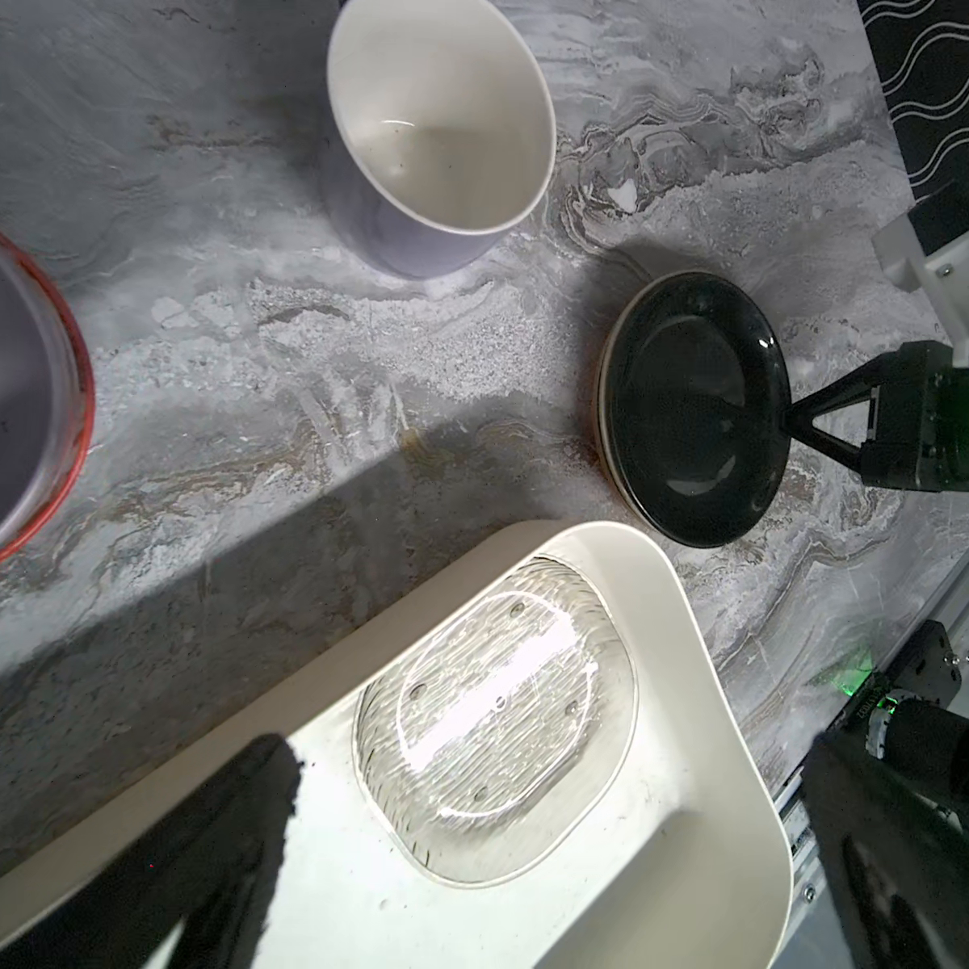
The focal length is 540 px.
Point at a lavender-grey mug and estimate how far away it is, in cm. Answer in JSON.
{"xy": [440, 159], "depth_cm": 28.0}
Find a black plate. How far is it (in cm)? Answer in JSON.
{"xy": [693, 371], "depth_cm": 35.2}
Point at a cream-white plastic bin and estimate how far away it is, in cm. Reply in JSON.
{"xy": [666, 883], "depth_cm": 33.1}
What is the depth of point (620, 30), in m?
0.34
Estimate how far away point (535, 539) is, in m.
0.24
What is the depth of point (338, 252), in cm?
26.3
